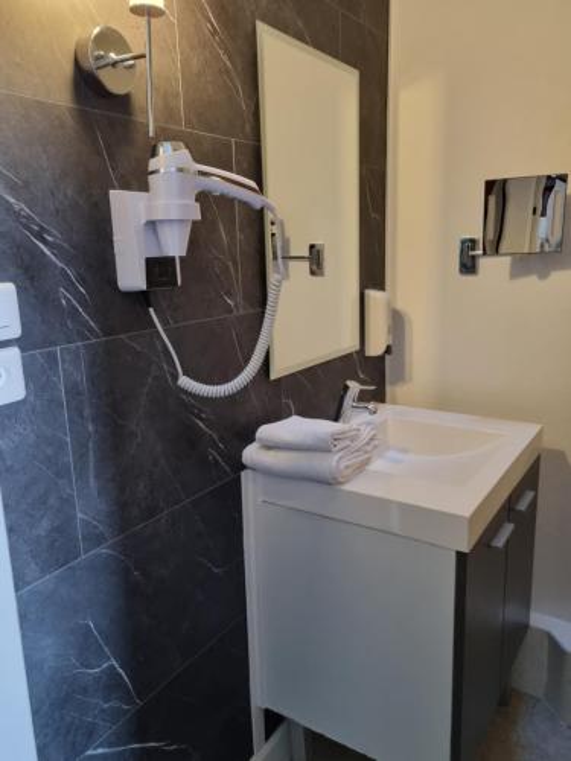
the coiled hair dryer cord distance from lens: 1.63 meters
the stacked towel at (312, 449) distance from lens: 1.70 meters
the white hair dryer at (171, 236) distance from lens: 1.46 meters
